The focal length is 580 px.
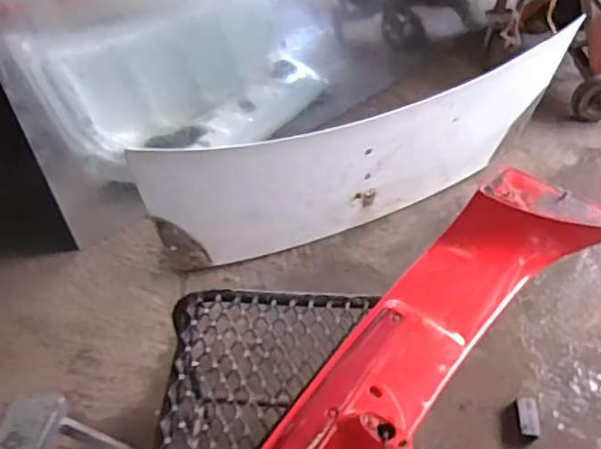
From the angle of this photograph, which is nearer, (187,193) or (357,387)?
(357,387)

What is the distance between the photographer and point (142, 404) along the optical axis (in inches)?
60.22

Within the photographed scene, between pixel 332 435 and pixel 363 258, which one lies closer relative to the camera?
pixel 332 435

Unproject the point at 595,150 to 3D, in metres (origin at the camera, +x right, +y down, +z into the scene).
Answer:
(1.183, -0.296, 2.306)

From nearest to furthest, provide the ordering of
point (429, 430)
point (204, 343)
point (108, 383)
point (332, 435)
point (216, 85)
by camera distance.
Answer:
point (332, 435) < point (204, 343) < point (429, 430) < point (108, 383) < point (216, 85)

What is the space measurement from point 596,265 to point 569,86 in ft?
3.18

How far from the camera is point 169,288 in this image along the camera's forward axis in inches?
69.73

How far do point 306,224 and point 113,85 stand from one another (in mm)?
932

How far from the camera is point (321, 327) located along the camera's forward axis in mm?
1009

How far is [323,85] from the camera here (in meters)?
2.64

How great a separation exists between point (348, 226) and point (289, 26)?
1.33 m

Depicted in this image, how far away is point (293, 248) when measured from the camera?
6.252 ft

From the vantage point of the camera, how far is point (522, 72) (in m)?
1.75

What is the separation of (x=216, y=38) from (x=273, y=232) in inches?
36.93

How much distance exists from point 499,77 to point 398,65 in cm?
98.7

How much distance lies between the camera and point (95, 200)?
1.89 m

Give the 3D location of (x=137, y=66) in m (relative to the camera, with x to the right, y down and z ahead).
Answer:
(-0.604, -0.587, 2.143)

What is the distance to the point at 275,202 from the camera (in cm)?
165.4

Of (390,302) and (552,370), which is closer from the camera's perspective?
(390,302)

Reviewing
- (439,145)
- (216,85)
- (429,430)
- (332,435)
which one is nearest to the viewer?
(332,435)

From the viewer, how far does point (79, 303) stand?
1772 millimetres

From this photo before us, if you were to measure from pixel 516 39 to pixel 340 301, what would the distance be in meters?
1.65

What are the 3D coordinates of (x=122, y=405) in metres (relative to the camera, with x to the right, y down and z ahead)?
(-0.462, 0.471, 1.494)
